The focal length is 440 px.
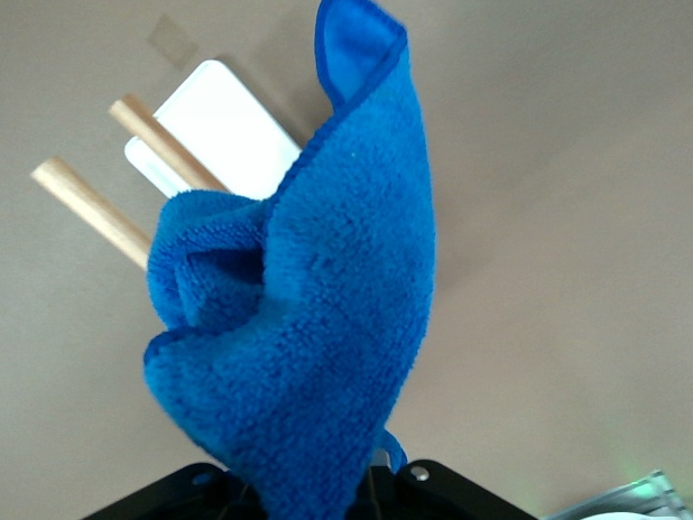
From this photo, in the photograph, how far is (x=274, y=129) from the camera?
0.33 metres

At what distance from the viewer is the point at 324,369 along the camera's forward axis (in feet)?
0.28

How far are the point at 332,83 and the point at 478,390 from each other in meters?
0.38

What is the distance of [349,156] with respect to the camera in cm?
9.7

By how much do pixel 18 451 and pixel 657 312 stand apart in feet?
2.29

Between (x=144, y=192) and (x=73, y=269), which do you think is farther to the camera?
(x=73, y=269)

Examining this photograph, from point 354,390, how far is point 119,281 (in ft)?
1.23

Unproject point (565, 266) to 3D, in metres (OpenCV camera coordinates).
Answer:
(0.192, 0.005, 0.376)

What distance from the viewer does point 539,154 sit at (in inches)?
13.17

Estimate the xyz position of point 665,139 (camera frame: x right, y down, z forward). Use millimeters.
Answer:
(244, -92, 326)

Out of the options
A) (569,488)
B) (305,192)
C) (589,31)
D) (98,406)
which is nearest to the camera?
(305,192)

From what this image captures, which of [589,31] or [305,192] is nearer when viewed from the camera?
[305,192]

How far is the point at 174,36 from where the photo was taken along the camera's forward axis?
1.002 feet

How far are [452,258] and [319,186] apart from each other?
300mm

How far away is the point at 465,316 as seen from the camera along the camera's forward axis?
1.323 ft

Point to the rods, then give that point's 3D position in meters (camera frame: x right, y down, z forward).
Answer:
(89,204), at (-0.130, -0.028, 0.221)

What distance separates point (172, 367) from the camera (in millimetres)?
78

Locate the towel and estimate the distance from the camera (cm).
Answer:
(315,325), 8.5 cm

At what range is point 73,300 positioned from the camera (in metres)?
0.41
